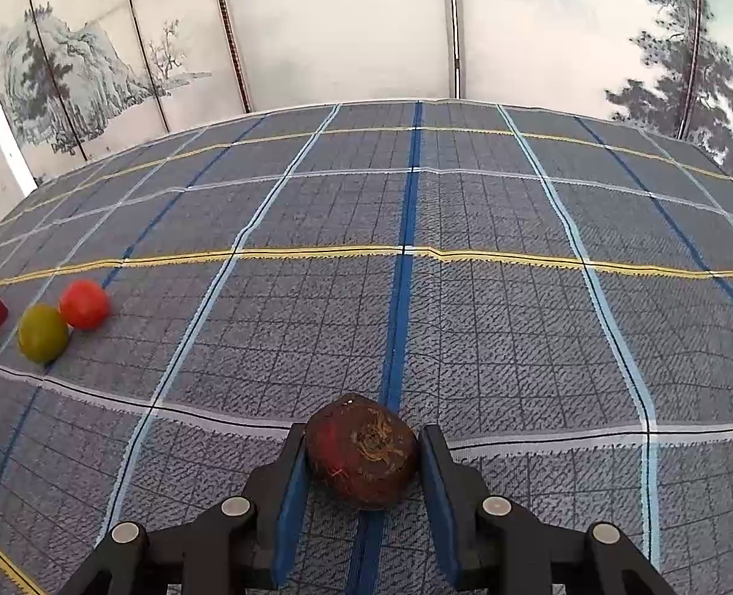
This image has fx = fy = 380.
Query: Who is nearer to the camera, the surface at [263, 81] or the dark brown-red fruit at [362, 454]?
Result: dark brown-red fruit at [362, 454]
Query: Who is nearer to the camera, the surface at [327, 212] or the surface at [246, 31]?
Result: surface at [327, 212]
Query: Who is nearer to the camera, the surface at [297, 487] or the surface at [546, 243]?
Result: surface at [297, 487]
Query: Who is nearer to the camera, the surface at [342, 57] or the surface at [104, 396]?
Result: surface at [104, 396]
Query: How much distance lies between the dark brown-red fruit at [362, 454] and the surface at [104, 396], point to point? (Unit: centimetres)
Result: 14
Query: Work out how far the surface at [263, 81] is from the surface at [546, 243]. (Unit: centimetres)
Result: 82
Query: what is distance between the surface at [297, 487] and the surface at [342, 57]
(Unit: centimetres)
Result: 84
